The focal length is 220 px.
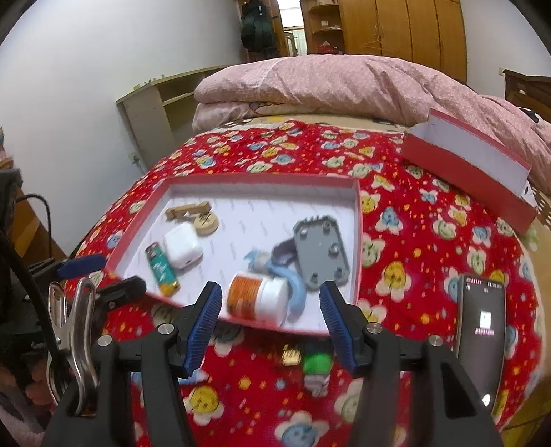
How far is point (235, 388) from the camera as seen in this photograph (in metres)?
0.145

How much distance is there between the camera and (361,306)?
7.07 inches

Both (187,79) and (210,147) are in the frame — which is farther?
(187,79)

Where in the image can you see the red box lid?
[464, 175]

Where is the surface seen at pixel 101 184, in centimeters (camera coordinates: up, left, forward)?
(26.9, 113.9, 109.4)

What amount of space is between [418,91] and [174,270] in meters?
0.776

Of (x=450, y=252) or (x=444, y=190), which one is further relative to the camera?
(x=444, y=190)

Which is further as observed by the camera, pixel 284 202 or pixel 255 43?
pixel 255 43

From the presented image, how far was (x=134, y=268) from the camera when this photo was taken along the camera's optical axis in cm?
24.2

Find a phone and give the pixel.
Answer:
(480, 325)

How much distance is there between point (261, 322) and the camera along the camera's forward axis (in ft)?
0.509

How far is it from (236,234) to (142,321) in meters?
0.153

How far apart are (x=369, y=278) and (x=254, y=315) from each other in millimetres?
115

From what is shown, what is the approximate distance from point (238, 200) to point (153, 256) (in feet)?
0.437

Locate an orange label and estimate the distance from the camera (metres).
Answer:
(243,295), 0.160 metres

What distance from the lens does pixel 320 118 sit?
0.611 metres

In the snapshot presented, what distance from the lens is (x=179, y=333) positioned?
7.0cm

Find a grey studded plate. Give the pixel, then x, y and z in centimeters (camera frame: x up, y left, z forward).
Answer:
(322, 254), at (-2.9, -4.4, 20.3)

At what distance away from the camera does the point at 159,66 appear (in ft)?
4.169

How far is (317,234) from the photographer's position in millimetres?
212

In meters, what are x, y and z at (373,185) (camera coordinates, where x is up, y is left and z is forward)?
(0.052, -0.133, 0.275)
